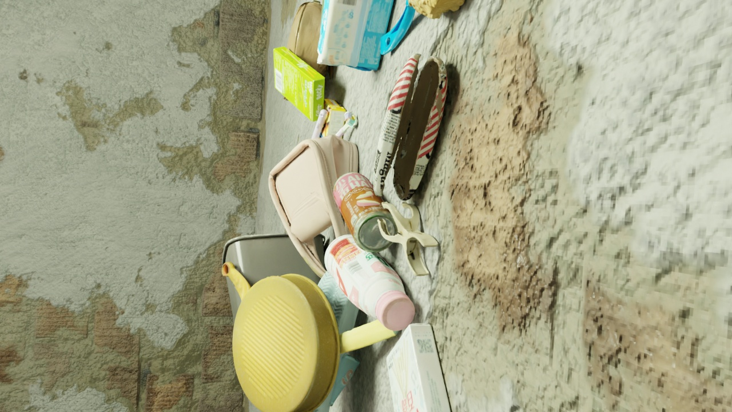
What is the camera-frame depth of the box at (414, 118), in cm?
56.0
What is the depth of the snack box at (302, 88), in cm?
99.6
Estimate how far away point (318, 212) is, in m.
0.84
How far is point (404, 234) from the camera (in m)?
0.55
